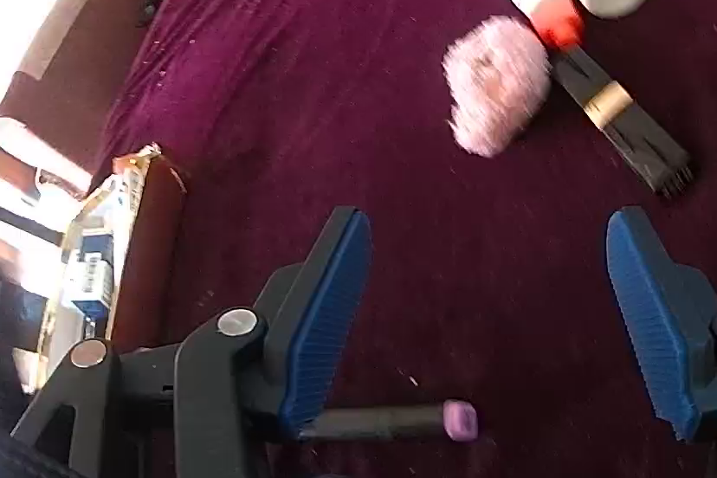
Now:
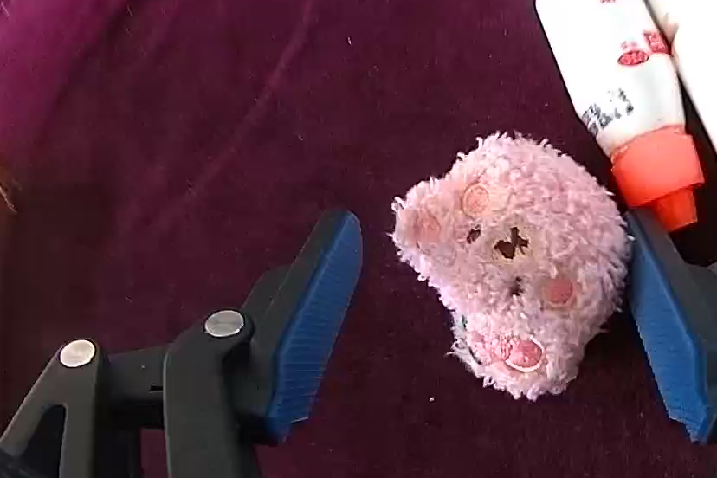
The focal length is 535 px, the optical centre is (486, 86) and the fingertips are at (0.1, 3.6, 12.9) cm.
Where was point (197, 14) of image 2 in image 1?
[321, 35]
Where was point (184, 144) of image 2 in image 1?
[318, 101]
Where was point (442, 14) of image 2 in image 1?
out of view
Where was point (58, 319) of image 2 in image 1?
[220, 242]
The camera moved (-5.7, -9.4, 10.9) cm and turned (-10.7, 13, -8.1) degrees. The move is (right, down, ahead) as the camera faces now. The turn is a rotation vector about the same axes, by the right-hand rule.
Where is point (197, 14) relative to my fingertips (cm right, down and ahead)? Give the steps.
In image 1: (321, 35)
Lens distortion: significant, but it mostly cancels in the depth
Without the rotation = (321, 35) rotated by (10.7, -13, 8.1) degrees = (183, -116)
Shift in y = -116 − 14 = -130 px
Pixels from centre = -116 − 86 = -202 px
Depth = (focal length × move down − pixels from centre × move ahead) ÷ shift = (535 × (-9.4) − (-202) × 10.9) ÷ (-130) = (-5029 − (-2201.8)) ÷ (-130) = -2827.2 ÷ (-130) = 21.7 cm
Right of the camera ≈ -13.2 cm
Down from the camera ≈ -3.3 cm
From the fingertips = (right, down, depth) − fingertips = (-13.2, -3.3, 21.7) − (0.1, 3.6, 12.9) = (-13.3, -6.9, 8.8) cm
Between the fingers? no
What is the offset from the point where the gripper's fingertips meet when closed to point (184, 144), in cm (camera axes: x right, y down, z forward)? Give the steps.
In image 1: (318, 101)
Lens distortion: significant, but it mostly cancels in the depth
Without the rotation = (318, 101) rotated by (10.7, -13, 8.1) degrees = (174, -40)
Shift in y = -40 − 144 = -184 px
Pixels from centre = -40 − 86 = -126 px
Depth = (focal length × move down − pixels from centre × move ahead) ÷ shift = (535 × (-9.4) − (-126) × 10.9) ÷ (-184) = (-5029 − (-1373.4)) ÷ (-184) = -3655.6 ÷ (-184) = 19.9 cm
Right of the camera ≈ -12.8 cm
Down from the camera ≈ 2.4 cm
From the fingertips = (right, down, depth) − fingertips = (-12.8, 2.4, 19.9) − (0.1, 3.6, 12.9) = (-12.9, -1.2, 7.0) cm
Between the fingers? no
